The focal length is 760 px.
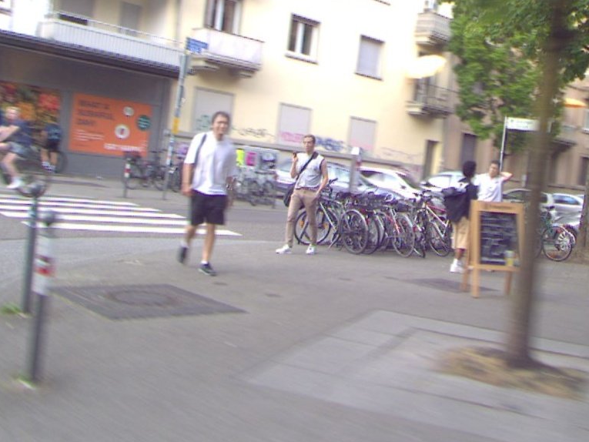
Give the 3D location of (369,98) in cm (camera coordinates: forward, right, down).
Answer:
(3290, 332, -515)

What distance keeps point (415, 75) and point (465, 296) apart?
83.0ft

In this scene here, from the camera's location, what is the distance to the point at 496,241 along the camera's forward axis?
896 centimetres

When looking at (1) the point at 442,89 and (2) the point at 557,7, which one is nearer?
(2) the point at 557,7

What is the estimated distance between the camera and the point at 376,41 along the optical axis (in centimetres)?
3288

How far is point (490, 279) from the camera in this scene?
11.1 metres

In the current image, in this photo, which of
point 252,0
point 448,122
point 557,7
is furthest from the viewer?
point 448,122

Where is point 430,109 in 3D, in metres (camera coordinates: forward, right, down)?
(34.28, 6.26, -4.92)

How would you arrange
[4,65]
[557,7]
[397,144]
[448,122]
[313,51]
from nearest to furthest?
[557,7] → [4,65] → [313,51] → [397,144] → [448,122]

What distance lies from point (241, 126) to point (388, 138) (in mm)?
8277

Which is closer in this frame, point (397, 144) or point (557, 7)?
point (557, 7)

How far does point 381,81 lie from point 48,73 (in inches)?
592

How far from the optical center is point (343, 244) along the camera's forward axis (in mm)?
12946

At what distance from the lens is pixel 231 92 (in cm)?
2799

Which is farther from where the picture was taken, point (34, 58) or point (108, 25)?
point (108, 25)

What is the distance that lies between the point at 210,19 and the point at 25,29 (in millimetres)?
5995

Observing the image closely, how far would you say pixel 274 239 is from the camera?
14.4 meters

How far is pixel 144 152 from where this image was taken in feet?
84.8

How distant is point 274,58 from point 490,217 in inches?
835

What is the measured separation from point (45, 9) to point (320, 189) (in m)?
14.9

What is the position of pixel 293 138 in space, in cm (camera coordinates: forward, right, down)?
(3026, -1, -317)

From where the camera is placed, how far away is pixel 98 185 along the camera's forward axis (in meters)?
21.6

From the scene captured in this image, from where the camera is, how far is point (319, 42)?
30.5m
